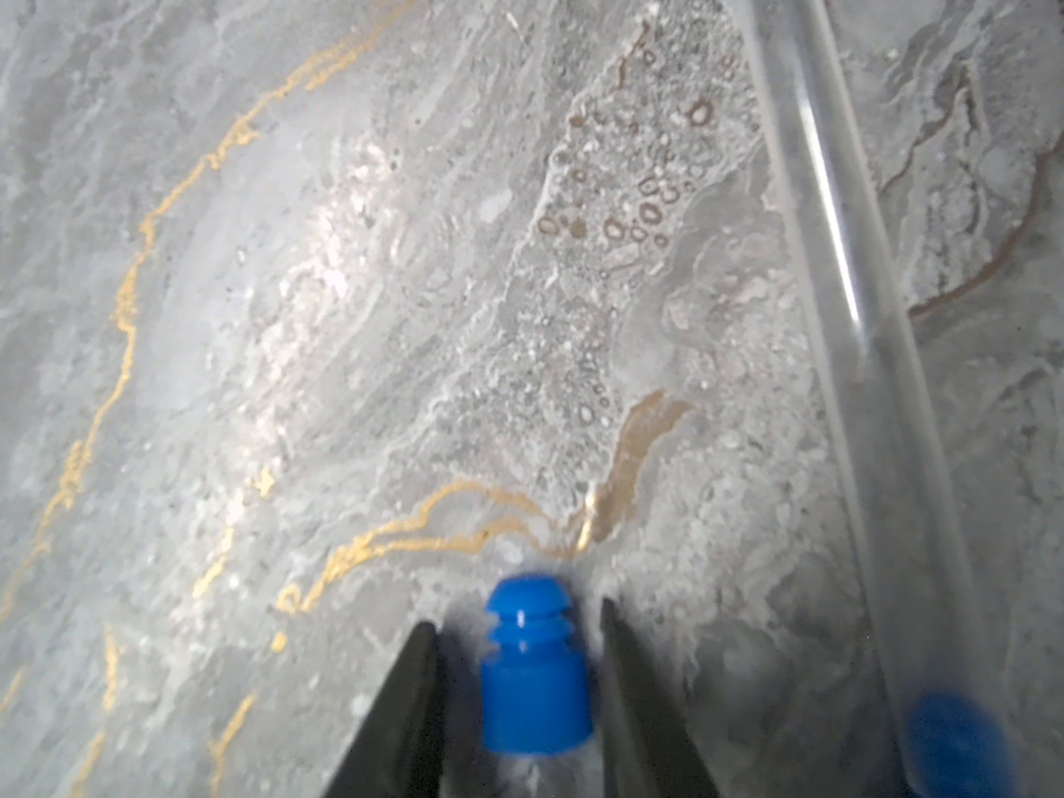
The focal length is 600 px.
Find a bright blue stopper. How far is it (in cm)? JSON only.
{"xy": [534, 688], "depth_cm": 8.8}
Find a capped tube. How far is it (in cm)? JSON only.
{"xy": [841, 259], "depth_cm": 10.5}
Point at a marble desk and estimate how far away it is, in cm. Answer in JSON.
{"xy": [162, 259], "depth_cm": 10.8}
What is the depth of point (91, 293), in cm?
10.7
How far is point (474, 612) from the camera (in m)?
0.097
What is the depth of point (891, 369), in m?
0.102
